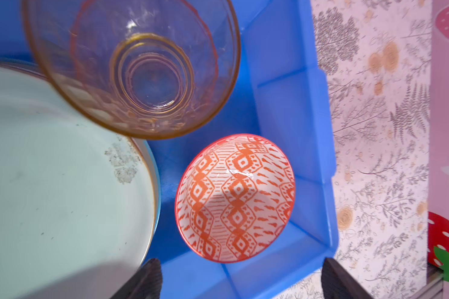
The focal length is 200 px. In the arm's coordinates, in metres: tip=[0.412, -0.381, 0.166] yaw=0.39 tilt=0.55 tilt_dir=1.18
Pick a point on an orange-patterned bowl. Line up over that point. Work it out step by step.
Orange-patterned bowl: at (236, 191)
Where the gripper would land: (192, 197)
Gap right in the image ≈ 0.050 m
Gap up in the image ≈ -0.001 m
Image right, in the arm's axes = (cos(yaw), sin(yaw)) = (cos(0.39), sin(0.39)) = (0.925, 0.380)
Image up, in the arm's axes = (-sin(yaw), cos(yaw)) = (-0.380, 0.925)
Move = gap right · image right + gap up · image up = 0.050 · (0.925, 0.380) + (-0.001) · (-0.380, 0.925) = (0.047, 0.018) m
Goal = tip + move = (0.412, -0.381) + (0.047, 0.018) = (0.459, -0.363) m
Length of the move = √(0.047² + 0.018²) = 0.050 m
Lined up before moving (within 0.02 m)? 0.050 ≥ 0.02, so no
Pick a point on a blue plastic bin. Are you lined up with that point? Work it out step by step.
Blue plastic bin: at (276, 107)
Where the gripper would land: (192, 197)
Gap right in the image ≈ 0.084 m
Gap up in the image ≈ 0.086 m
Image right, in the arm's axes = (cos(yaw), sin(yaw)) = (cos(0.39), sin(0.39)) = (0.925, 0.380)
Image up, in the arm's axes = (-sin(yaw), cos(yaw)) = (-0.380, 0.925)
Move = gap right · image right + gap up · image up = 0.084 · (0.925, 0.380) + 0.086 · (-0.380, 0.925) = (0.045, 0.111) m
Goal = tip + move = (0.412, -0.381) + (0.045, 0.111) = (0.457, -0.270) m
Length of the move = √(0.045² + 0.111²) = 0.120 m
Lined up (within 0.02 m)? 0.120 ≥ 0.02, so no
